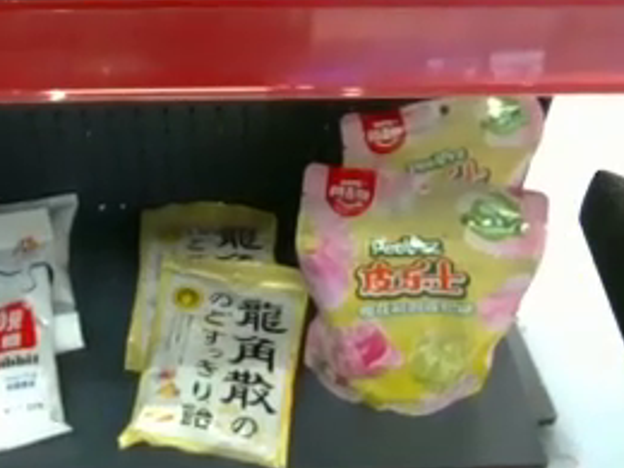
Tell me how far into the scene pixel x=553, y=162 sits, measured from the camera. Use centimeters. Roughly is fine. 169 cm, roughly.
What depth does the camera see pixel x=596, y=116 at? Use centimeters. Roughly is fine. Somewhere near 180 cm.
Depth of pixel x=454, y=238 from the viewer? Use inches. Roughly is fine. Roughly 22 in.
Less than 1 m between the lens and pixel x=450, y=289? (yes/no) yes
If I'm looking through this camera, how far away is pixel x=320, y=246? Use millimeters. About 582 mm.
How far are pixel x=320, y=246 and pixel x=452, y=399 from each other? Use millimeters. Roughly 186 mm.
